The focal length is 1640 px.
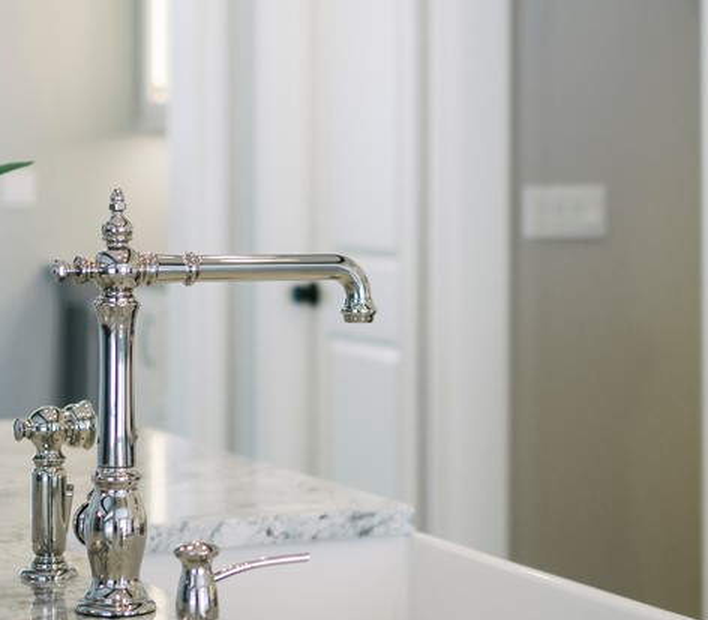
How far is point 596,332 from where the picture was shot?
3771 mm

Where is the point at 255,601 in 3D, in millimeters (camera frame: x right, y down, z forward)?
(-99, 294, 1664)

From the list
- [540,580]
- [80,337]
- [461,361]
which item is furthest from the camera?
[80,337]

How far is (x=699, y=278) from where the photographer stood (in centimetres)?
386

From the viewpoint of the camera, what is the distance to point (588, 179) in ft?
12.3

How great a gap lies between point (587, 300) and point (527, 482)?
0.44 meters

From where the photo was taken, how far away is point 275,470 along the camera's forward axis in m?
1.89

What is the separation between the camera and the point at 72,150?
5.44m

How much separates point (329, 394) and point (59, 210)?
66.4 inches

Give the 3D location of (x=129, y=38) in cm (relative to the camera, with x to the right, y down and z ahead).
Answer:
(-76, -92, 555)

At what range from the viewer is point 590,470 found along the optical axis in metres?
3.80

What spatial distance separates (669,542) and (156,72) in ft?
8.12

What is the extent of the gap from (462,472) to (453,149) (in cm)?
70

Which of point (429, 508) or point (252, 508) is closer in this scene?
point (252, 508)

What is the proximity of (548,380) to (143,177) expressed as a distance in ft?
7.44

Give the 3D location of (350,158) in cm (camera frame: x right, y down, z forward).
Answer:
(-1, -37, 396)

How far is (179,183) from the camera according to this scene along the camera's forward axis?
13.7 ft

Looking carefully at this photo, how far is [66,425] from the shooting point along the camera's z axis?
1.34m

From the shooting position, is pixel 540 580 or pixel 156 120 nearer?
pixel 540 580

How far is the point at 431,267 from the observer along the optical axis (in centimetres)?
360

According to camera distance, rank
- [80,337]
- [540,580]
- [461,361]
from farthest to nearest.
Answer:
[80,337] > [461,361] > [540,580]

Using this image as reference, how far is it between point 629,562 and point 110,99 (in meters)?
2.56

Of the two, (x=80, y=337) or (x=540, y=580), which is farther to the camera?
(x=80, y=337)
